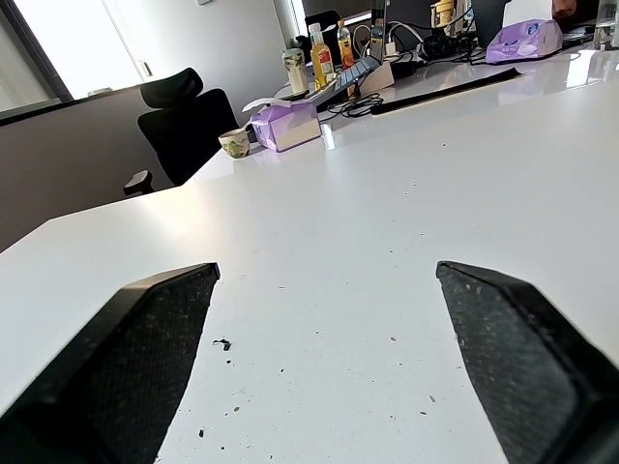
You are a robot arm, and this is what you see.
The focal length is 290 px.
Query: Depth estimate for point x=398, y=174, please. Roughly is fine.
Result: Close to 37 cm.
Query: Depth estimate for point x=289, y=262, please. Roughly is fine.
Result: Close to 27 cm.
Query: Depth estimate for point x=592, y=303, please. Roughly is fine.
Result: Close to 16 cm.
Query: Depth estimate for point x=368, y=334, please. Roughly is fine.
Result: Close to 18 cm.
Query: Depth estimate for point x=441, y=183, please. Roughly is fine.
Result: Close to 32 cm.
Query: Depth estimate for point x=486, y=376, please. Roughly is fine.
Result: Close to 7 cm.
